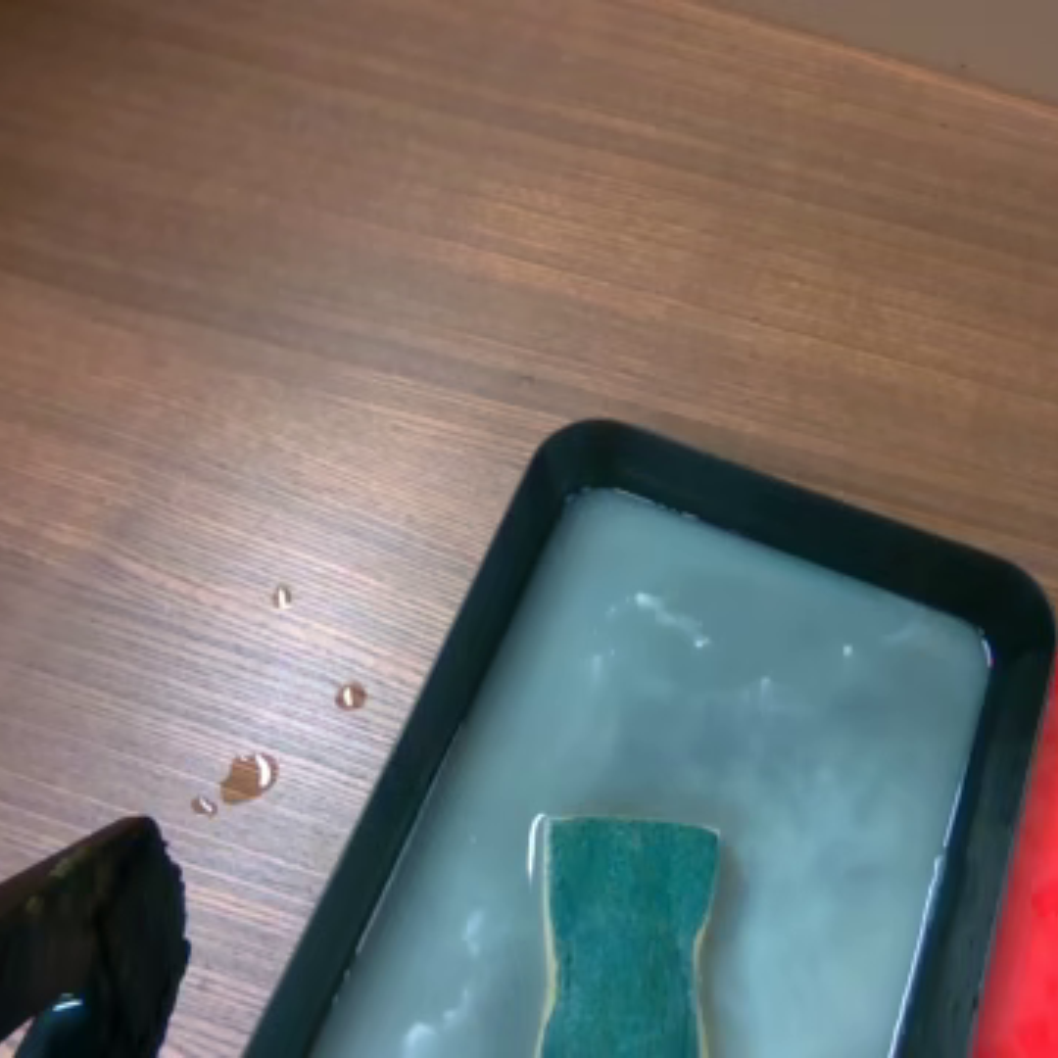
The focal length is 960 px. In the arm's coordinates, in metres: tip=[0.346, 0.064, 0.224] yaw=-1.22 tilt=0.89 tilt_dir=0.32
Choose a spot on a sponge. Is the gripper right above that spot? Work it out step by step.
Sponge: pixel (633, 868)
Where the gripper would land: (628, 935)
Error right in the picture: about 0.001 m
Error up in the picture: about 0.019 m
Picture right, in the arm's axes = (cos(yaw), sin(yaw)) = (cos(-1.22), sin(-1.22)) = (0.344, -0.939)
Picture up, in the arm's axes = (-sin(yaw), cos(yaw)) = (0.939, 0.344)
Move = error right * picture right + error up * picture up = 0.001 * (0.344, -0.939) + 0.019 * (0.939, 0.344) = (0.018, 0.006) m
New position = tip + move = (0.346, 0.064) + (0.018, 0.006) = (0.364, 0.070) m
Length of the move = sqrt(0.018^2 + 0.006^2) = 0.019 m
Lined up (within 0.02 m)? 0.019 < 0.02, so yes
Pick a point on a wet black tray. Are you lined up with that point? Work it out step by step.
Wet black tray: pixel (971, 586)
Where the gripper would land: (628, 935)
Error right in the picture: about 0.120 m
Error up in the picture: about 0.116 m
Picture right, in the arm's axes = (cos(yaw), sin(yaw)) = (cos(-1.22), sin(-1.22)) = (0.344, -0.939)
Picture up, in the arm's axes = (-sin(yaw), cos(yaw)) = (0.939, 0.344)
Move = error right * picture right + error up * picture up = 0.120 * (0.344, -0.939) + 0.116 * (0.939, 0.344) = (0.150, -0.073) m
New position = tip + move = (0.346, 0.064) + (0.150, -0.073) = (0.496, -0.009) m
Length of the move = sqrt(0.150^2 + (-0.073)^2) = 0.167 m
Lined up (within 0.02 m)? 0.167 >= 0.02, so no
